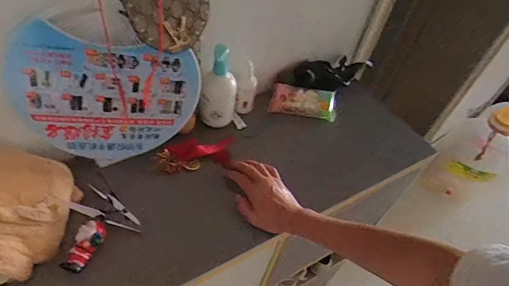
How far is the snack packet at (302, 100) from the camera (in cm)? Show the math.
Endpoints: (269, 102), (336, 113)
Physical size ≈ 14.1 cm
Apparent size = √((336 − 269)² + (113 − 102)²) = 68 px
Focal length ≈ 380 px
Depth = focal length × physical size ÷ apparent size = 380 × 14.1 ÷ 68 = 78.8 cm
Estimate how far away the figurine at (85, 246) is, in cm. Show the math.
Endpoints: (99, 219), (71, 271)
Physical size ≈ 8.7 cm
Apparent size = √((99 − 71)² + (271 − 219)²) = 59 px
Depth = focal length × physical size ÷ apparent size = 380 × 8.7 ÷ 59 = 56.0 cm
